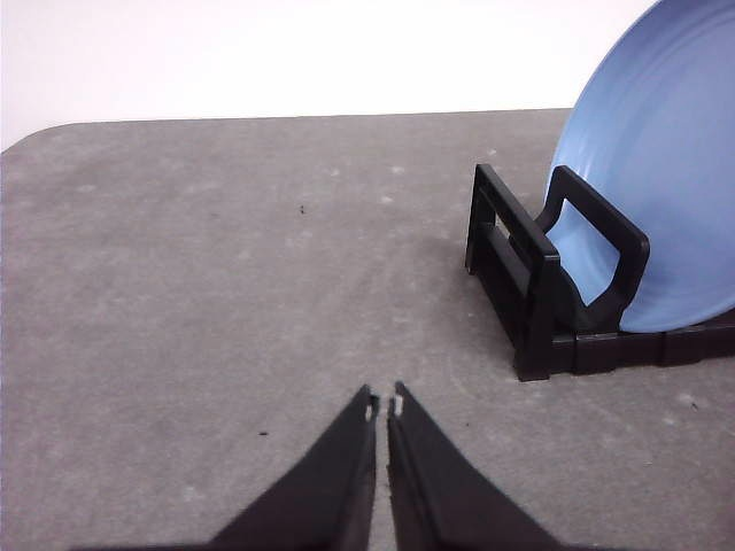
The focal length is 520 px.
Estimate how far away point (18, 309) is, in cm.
34.5
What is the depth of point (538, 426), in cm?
25.8
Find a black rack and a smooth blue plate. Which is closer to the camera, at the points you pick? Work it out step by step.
Black rack: pixel (557, 333), depth ~ 28.2 cm
Smooth blue plate: pixel (649, 131), depth ~ 32.8 cm
Depths: 28.2 < 32.8
Closer to the camera: black rack
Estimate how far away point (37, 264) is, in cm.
39.2
